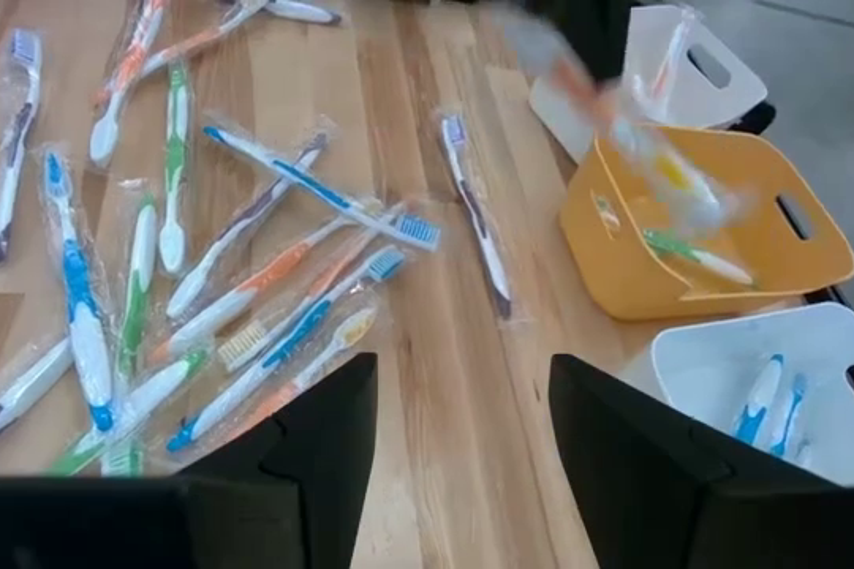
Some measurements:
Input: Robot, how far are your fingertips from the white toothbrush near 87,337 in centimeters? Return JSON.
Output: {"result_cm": 22.5}
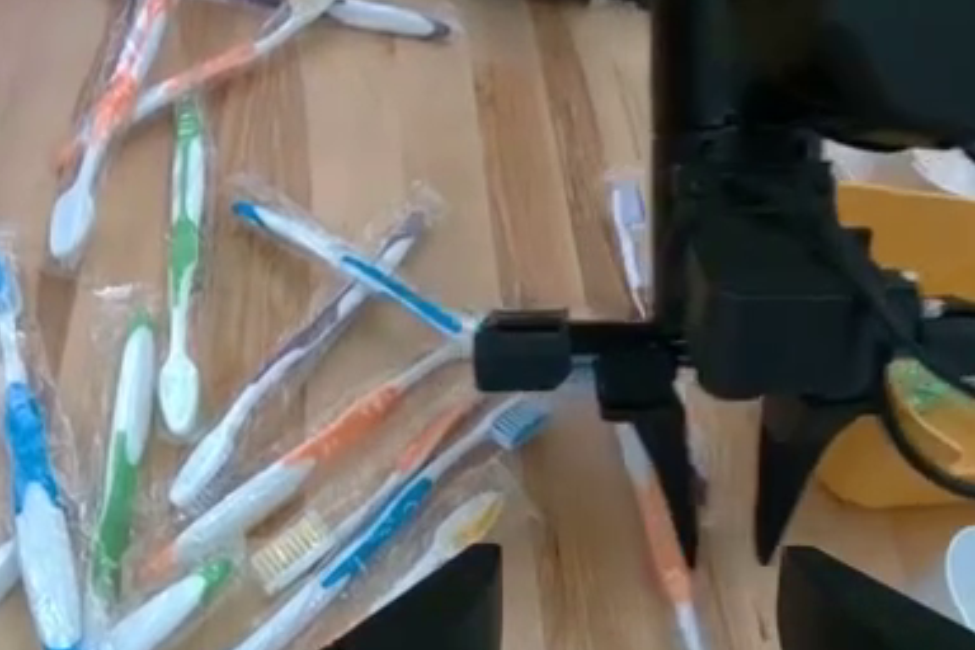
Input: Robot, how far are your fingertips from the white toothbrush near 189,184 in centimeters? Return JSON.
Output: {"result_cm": 33.7}
